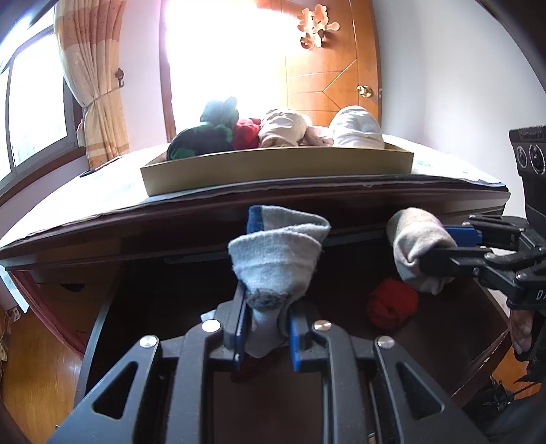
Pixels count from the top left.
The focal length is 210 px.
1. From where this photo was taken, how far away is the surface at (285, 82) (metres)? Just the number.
1.185
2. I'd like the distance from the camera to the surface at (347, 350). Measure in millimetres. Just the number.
63
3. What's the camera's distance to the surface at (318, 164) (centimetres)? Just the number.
19.3
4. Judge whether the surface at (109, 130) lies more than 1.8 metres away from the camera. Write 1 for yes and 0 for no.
0
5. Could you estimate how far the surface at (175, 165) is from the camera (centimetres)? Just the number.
17.4
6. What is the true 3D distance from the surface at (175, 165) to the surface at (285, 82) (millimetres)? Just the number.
1458
